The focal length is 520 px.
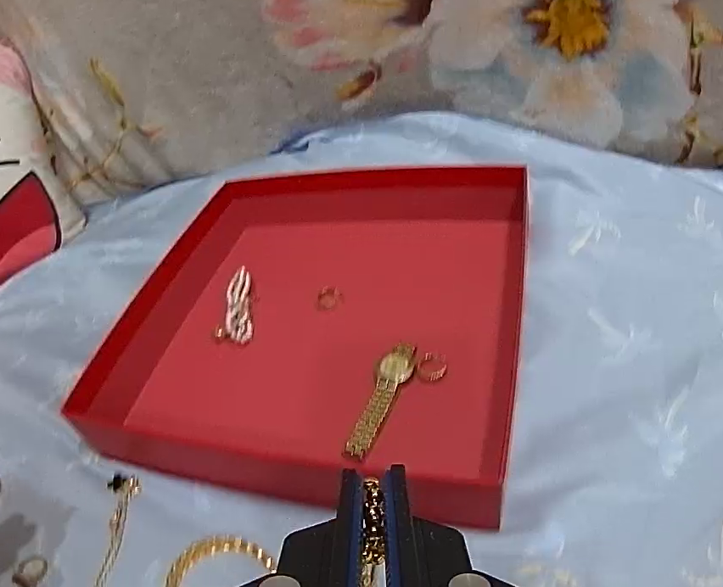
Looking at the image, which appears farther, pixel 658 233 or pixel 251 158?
pixel 251 158

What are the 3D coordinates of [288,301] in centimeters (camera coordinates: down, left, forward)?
(0.5, 5.1, 36.5)

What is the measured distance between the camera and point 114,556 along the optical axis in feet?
0.75

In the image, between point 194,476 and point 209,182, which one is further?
point 209,182

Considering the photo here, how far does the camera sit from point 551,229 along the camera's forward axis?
35.9cm

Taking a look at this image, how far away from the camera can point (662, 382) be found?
0.842 ft

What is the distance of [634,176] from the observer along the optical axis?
0.37 m

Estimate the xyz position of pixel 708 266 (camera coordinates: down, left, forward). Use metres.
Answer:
(-0.025, -0.235, 0.301)

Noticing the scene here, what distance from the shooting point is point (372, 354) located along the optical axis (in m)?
0.31

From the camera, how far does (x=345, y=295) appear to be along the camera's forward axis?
35.6cm

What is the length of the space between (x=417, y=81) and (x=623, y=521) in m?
0.38

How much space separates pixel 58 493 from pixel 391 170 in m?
0.32

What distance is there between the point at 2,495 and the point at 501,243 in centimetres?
38.9

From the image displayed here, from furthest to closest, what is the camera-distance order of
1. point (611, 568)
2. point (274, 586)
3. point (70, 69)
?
1. point (70, 69)
2. point (611, 568)
3. point (274, 586)

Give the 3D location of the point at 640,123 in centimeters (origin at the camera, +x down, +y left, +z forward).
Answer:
(-15.3, -23.7, 39.1)

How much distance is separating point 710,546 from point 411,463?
154mm

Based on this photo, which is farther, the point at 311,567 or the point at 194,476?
the point at 194,476

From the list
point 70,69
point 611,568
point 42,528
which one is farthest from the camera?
point 70,69

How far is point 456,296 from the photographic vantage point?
333 millimetres

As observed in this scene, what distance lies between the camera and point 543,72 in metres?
0.39

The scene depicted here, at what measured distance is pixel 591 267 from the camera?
0.33 m

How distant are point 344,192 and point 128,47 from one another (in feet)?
1.02

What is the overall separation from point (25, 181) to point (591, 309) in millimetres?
606
